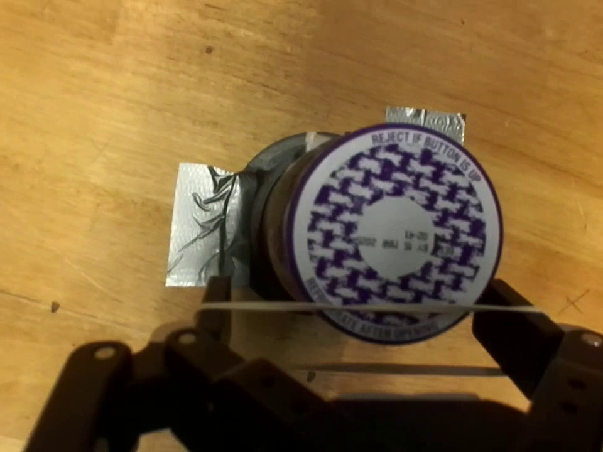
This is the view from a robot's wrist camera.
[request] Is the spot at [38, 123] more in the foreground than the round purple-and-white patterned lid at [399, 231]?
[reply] no
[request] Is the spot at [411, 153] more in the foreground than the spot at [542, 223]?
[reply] yes
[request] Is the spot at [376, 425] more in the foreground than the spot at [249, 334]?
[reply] yes
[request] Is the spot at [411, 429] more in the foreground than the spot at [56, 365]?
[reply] yes
